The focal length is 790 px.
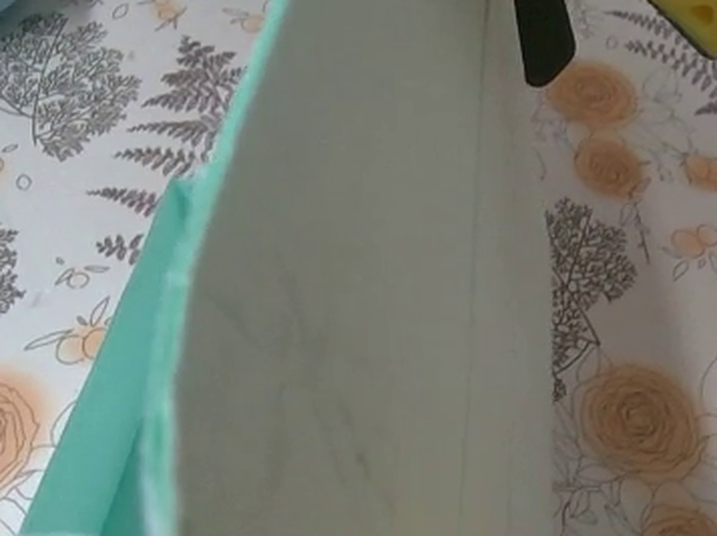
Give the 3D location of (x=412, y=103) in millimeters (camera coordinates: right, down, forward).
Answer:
(6, -17, 84)

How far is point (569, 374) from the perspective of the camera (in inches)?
9.53

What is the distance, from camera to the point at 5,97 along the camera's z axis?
30.0 centimetres

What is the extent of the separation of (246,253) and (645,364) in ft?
0.726

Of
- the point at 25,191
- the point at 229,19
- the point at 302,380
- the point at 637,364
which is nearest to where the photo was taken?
the point at 302,380

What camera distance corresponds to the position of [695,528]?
0.213m

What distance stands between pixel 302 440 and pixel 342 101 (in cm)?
3.0

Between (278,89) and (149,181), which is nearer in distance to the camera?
(278,89)

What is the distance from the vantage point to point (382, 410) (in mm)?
66

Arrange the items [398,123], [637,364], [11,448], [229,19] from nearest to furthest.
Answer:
[398,123] < [11,448] < [637,364] < [229,19]

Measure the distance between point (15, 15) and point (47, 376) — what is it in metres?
0.161

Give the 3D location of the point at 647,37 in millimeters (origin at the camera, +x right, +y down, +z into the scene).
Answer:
(129, -103, 343)

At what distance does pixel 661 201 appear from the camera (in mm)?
286

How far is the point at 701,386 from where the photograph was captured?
24.1 cm

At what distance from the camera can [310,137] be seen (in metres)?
0.062

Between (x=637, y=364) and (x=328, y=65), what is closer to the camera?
(x=328, y=65)

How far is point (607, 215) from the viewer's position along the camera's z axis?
281 mm

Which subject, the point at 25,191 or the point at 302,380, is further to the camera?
the point at 25,191

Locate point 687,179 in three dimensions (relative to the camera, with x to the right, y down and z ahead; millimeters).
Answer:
(128, -35, 293)

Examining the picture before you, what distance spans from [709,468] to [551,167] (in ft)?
0.411

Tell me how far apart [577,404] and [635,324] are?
39 millimetres

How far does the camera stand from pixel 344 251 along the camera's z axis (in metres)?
0.064

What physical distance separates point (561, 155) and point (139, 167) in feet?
0.501
